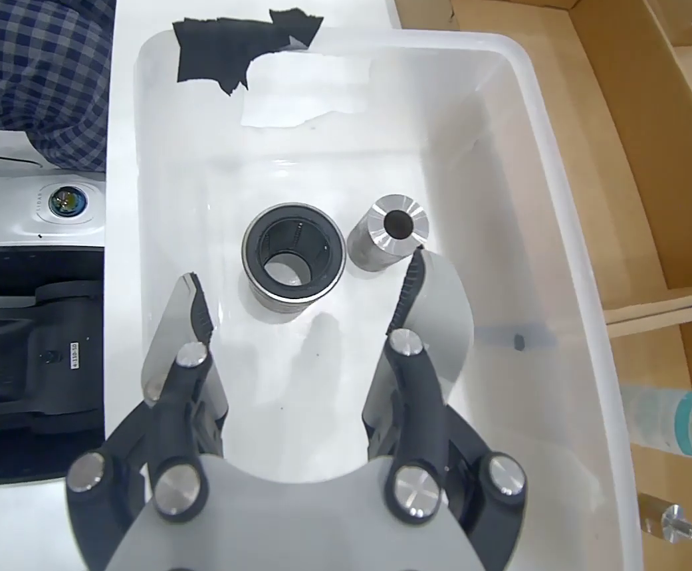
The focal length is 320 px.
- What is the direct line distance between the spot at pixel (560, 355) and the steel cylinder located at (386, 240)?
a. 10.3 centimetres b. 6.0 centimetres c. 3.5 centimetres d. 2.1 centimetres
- a.
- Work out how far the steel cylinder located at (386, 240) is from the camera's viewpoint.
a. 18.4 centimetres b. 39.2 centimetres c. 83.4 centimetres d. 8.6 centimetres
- a.
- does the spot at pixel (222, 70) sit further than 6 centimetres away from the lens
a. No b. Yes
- b.
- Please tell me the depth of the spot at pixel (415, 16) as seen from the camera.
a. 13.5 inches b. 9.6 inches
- b.
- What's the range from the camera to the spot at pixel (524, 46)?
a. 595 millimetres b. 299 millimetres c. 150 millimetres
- b.
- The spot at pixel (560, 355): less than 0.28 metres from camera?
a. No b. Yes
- b.
